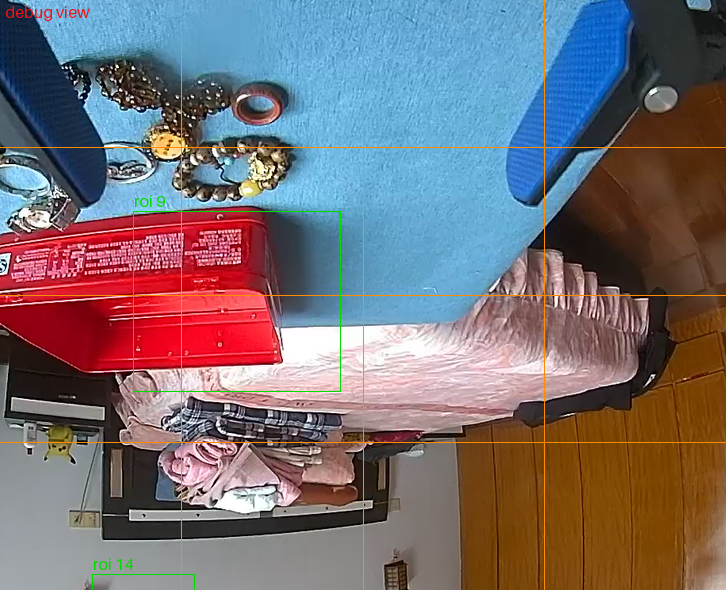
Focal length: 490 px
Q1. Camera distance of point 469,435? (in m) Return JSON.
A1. {"answer_m": 3.88}

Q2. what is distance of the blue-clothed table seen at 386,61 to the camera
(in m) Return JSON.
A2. {"answer_m": 0.24}

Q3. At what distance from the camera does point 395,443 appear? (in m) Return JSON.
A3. {"answer_m": 2.83}

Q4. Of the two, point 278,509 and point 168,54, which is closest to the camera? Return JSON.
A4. {"answer": "point 168,54"}

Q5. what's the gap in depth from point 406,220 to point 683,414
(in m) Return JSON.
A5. {"answer_m": 2.13}

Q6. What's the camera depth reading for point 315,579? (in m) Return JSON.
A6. {"answer_m": 2.76}

